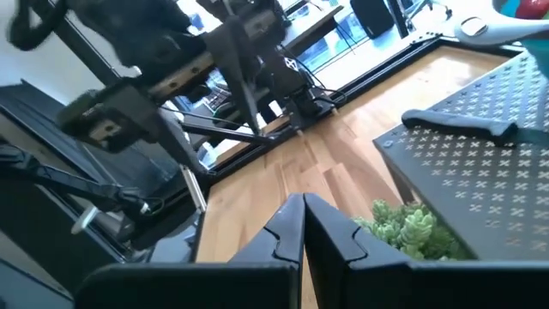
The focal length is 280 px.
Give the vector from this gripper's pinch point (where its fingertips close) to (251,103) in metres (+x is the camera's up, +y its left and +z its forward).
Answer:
(0.059, 0.033, 0.113)

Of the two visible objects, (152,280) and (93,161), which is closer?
(152,280)

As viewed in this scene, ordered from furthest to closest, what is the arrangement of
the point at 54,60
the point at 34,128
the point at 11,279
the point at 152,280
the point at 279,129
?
the point at 54,60 → the point at 34,128 → the point at 11,279 → the point at 279,129 → the point at 152,280

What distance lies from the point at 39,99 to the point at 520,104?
3.38m

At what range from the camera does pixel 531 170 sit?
193 millimetres

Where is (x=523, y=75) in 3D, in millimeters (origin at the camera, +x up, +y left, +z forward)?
(76, -235, 266)

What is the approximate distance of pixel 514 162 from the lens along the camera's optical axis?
204 millimetres

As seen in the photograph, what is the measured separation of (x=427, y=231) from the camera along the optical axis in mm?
198

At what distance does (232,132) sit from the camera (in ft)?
2.46

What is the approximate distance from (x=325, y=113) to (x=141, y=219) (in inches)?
25.17

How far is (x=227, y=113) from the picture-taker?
103.8 cm

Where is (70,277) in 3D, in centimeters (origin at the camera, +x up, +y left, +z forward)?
(-106.0, 180.7, 237.4)

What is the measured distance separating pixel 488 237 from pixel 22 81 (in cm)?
372.8

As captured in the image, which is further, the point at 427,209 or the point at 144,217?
the point at 144,217

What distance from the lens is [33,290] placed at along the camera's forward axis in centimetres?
178.2

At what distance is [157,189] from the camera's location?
6.299 feet

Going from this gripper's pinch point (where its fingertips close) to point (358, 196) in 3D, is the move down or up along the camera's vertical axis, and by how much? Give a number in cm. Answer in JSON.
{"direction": "down", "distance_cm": 5.0}

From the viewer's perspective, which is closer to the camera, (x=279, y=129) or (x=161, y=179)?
(x=279, y=129)

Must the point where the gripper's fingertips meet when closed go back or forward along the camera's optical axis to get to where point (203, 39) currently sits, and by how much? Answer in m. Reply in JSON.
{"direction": "forward", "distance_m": 0.089}

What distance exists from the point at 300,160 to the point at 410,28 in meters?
3.02

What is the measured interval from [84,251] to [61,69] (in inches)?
74.30

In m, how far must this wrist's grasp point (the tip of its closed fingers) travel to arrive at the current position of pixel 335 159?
0.48

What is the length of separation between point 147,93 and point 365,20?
137.38 inches

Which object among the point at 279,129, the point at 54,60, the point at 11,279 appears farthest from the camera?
the point at 54,60

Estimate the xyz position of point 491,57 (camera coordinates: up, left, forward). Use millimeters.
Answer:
(192, -416, 543)

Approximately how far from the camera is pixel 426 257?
204 millimetres

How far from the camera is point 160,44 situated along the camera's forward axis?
197 millimetres
